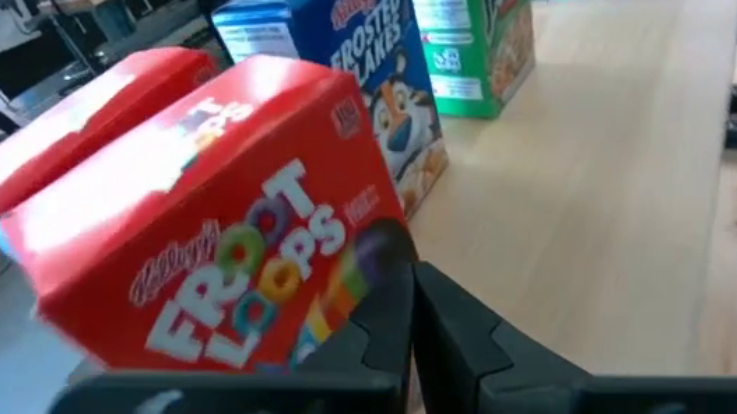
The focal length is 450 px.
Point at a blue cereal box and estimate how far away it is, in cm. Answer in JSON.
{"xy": [325, 13], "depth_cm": 15.5}
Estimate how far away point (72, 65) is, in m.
2.724
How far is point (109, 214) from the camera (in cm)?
8.3
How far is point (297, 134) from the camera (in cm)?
9.6
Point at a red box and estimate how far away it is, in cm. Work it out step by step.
Location: (210, 242)
Edge pixels: (68, 336), (375, 146)
Apparent size = √((375 - 68)² + (336 - 146)²) = 361 px
Physical size ≈ 7.3 cm
Distance from the camera = focal length · physical size / apparent size = 450 · 7.3 / 361 = 9.1 cm
